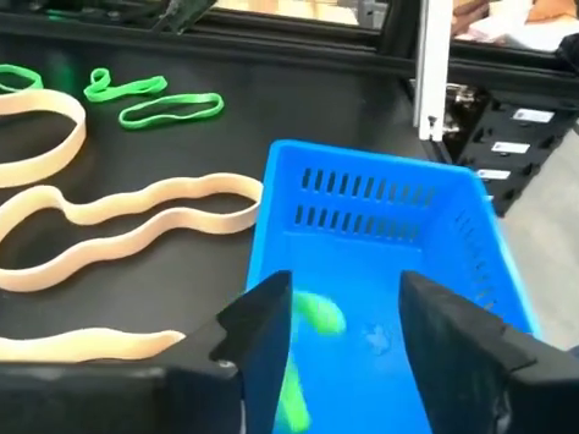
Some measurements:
The distance from the fingertips to the blue basket @ (369,215) is 4.8 inches.
